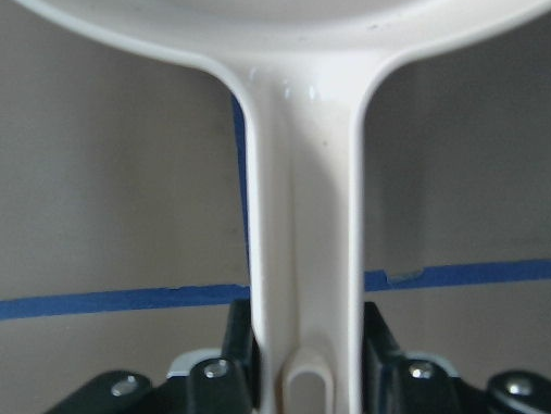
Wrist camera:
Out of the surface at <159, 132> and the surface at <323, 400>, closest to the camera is the surface at <323, 400>.
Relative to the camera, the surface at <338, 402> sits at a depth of fourteen centimetres.
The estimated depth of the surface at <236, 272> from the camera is twenty-one centimetres.
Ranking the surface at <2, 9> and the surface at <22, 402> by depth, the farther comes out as the surface at <22, 402>.
